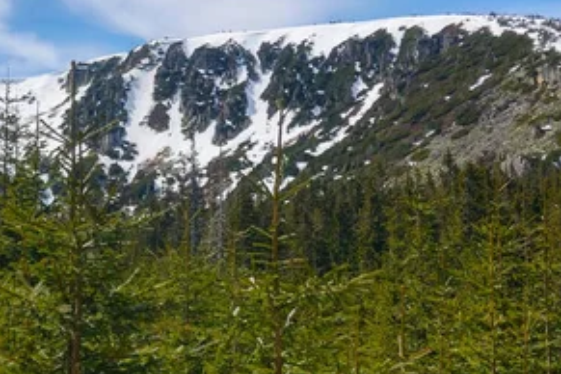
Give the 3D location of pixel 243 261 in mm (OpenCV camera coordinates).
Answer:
(-1491, 2983, 27209)

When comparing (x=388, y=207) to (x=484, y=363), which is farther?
(x=388, y=207)

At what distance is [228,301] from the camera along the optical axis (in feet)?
33.8

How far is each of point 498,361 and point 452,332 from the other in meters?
3.26

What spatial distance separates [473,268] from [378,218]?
2175 inches

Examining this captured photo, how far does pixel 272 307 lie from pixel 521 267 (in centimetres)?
768

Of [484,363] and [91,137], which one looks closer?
[91,137]

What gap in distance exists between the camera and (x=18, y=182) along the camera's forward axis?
1098 cm

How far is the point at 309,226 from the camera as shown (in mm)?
75765

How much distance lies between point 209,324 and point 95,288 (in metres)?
4.60

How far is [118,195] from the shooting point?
818 centimetres

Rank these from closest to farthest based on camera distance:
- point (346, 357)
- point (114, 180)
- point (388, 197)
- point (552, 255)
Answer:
point (114, 180) → point (346, 357) → point (552, 255) → point (388, 197)

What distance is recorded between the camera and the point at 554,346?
14016 millimetres

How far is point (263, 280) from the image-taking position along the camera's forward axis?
8.24 metres

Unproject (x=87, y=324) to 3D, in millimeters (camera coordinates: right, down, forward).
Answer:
(-2025, 1449, 6942)

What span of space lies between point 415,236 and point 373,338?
8005mm

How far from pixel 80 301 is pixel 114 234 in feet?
2.80

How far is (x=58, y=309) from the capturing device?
22.1 feet

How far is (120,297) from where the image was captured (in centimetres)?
730

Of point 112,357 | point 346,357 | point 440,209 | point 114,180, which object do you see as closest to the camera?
point 112,357

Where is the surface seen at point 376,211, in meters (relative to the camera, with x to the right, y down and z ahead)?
(9.67, 2.60, 71.77)

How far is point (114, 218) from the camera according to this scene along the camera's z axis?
752cm

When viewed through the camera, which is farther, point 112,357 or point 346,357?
point 346,357
